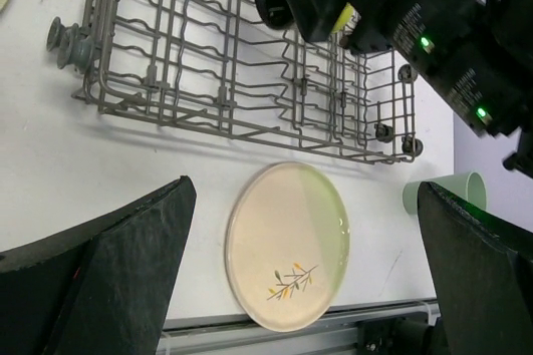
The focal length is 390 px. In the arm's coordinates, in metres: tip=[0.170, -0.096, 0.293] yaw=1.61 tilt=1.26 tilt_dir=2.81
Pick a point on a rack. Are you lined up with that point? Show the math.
Rack: at (173, 48)
Spot straight below the gripper: (67, 203)
Error right in the picture ≈ 0.079 m
Error up in the picture ≈ 0.171 m
Picture right, in the arm's axes = (cos(yaw), sin(yaw)) = (cos(1.61), sin(1.61)) = (-0.039, 0.999)
Picture up, in the arm's axes = (-sin(yaw), cos(yaw)) = (-0.999, -0.039)
Move = error right * picture right + error up * picture up = 0.079 * (-0.039, 0.999) + 0.171 * (-0.999, -0.039) = (-0.174, 0.072) m
Target = tip + move = (0.170, -0.096) + (-0.174, 0.072) = (-0.004, -0.024) m
Distance to move = sqrt((-0.174)^2 + 0.072^2) = 0.188 m
Lined up (within 0.02 m)? 0.188 >= 0.02, so no
